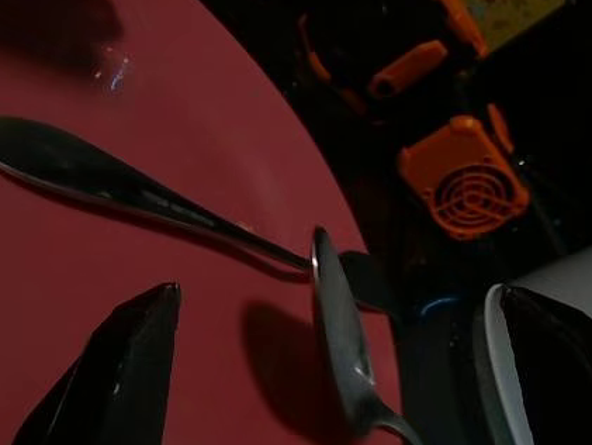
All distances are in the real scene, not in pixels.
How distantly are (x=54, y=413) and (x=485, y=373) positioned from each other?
0.276m

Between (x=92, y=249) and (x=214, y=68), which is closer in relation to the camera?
(x=92, y=249)

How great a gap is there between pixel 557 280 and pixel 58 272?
0.286 meters

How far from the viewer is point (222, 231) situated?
0.174 metres

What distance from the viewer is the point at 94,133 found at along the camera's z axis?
16.1 centimetres

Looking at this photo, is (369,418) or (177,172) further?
(177,172)

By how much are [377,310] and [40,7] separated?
0.138 metres

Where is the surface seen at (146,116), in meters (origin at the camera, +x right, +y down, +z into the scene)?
(-0.049, -0.035, 0.186)

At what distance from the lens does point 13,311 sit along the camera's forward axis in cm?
11.9

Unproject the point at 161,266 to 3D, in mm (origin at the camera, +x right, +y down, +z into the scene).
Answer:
(-38, 12, 156)

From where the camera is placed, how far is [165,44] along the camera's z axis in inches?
7.80

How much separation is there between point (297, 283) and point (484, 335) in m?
0.181

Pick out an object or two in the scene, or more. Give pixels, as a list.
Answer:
- spoon (345, 345)

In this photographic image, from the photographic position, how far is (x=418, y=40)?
32.0cm

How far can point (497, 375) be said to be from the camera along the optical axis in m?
0.298

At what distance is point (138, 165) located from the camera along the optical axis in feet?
0.556

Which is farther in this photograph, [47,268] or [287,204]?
[287,204]

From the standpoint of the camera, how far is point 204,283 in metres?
0.165
